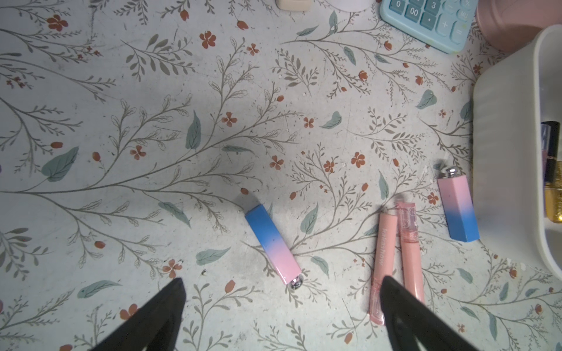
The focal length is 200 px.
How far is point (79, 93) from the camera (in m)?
0.173
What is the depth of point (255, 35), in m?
0.208
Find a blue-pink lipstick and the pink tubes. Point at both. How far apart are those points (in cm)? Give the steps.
Blue-pink lipstick: pixel (272, 244), depth ≈ 17.4 cm
Pink tubes: pixel (385, 251), depth ≈ 20.1 cm
Difference across the image ≈ 11.5 cm
Depth difference = 20.1 - 17.4 = 2.7 cm
Distance = √(difference across the image² + depth difference²) = √(11.5² + 2.7²) = 11.8 cm
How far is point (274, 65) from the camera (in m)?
0.209
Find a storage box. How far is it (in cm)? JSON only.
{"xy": [511, 152], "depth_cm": 20.1}
